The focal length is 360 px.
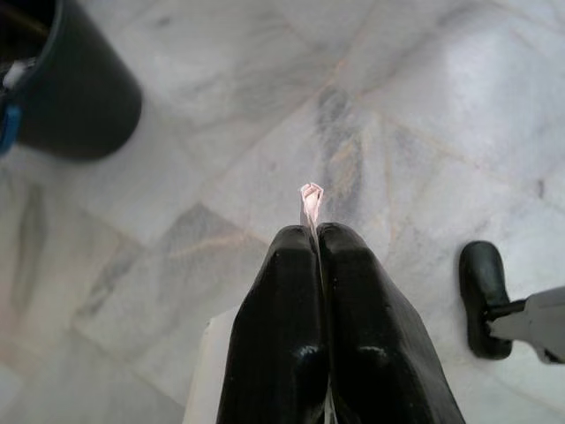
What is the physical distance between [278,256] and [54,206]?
0.857 m

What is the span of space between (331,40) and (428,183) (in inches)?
13.45

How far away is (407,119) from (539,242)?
1.015 feet

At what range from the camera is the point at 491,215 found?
0.619 metres

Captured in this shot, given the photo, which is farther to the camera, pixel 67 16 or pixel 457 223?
pixel 457 223

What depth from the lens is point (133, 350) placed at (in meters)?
0.661

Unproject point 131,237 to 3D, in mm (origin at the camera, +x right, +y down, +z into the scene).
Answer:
(-301, 53, 699)

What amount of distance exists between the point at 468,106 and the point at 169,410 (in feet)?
2.546

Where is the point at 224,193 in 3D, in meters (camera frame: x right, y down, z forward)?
(-0.116, -0.031, 0.681)

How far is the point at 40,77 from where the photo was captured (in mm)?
445

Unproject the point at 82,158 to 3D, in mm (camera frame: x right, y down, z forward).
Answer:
(-431, -109, 755)

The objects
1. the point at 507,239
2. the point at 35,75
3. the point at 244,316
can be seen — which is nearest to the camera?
the point at 244,316

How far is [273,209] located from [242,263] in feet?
0.375

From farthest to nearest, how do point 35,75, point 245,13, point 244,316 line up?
point 245,13
point 35,75
point 244,316

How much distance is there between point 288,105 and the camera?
69.4 cm

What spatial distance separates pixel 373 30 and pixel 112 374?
82.9cm

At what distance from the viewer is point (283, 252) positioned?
0.244 ft

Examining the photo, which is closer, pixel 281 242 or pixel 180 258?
pixel 281 242

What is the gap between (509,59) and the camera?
66.4cm

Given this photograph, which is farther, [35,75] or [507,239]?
[507,239]

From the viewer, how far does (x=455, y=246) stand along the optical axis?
61.8cm

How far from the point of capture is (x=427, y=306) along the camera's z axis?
609 mm

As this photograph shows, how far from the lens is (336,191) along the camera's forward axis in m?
0.653
